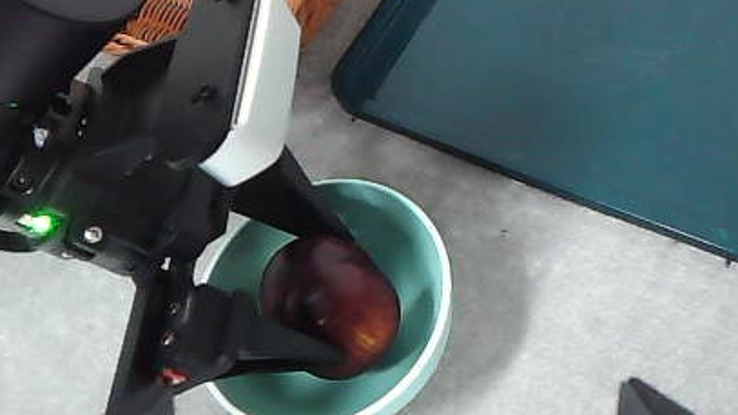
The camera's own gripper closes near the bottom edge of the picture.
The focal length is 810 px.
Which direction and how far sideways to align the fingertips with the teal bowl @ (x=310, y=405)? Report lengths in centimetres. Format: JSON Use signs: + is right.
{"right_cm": -3.7}
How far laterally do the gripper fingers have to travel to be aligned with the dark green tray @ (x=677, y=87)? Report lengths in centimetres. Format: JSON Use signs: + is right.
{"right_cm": 14.2}
